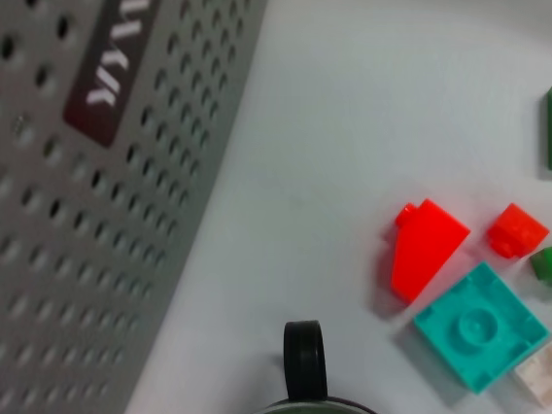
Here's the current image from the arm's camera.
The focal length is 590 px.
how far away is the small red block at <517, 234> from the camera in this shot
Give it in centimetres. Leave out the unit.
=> 20.5
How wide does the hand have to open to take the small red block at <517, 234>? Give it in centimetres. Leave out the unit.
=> 1.6
